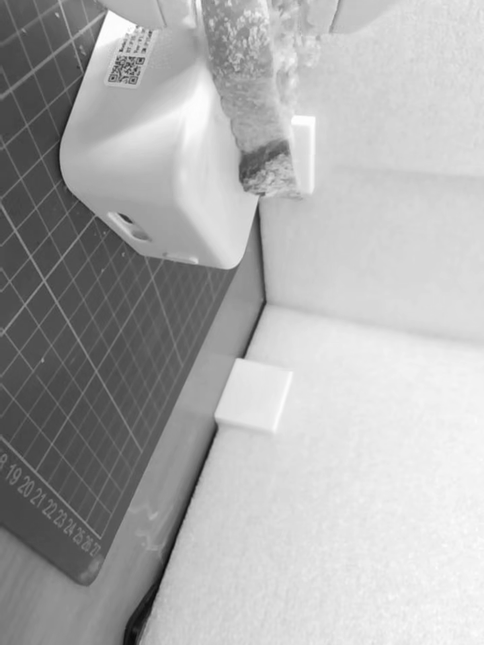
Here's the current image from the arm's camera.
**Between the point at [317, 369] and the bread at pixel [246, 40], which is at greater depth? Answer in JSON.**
{"value": "point at [317, 369]"}

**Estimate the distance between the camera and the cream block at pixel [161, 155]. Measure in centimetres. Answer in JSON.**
{"value_cm": 20.8}

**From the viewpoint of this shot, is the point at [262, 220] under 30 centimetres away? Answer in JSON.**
{"value": false}

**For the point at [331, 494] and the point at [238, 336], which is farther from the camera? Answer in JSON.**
{"value": "point at [238, 336]"}

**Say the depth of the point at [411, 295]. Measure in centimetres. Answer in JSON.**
{"value_cm": 55.4}

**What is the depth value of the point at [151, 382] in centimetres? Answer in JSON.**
{"value_cm": 36.1}

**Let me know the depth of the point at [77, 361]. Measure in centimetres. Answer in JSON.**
{"value_cm": 26.9}

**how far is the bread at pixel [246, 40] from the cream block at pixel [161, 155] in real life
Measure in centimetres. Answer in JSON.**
{"value_cm": 5.6}

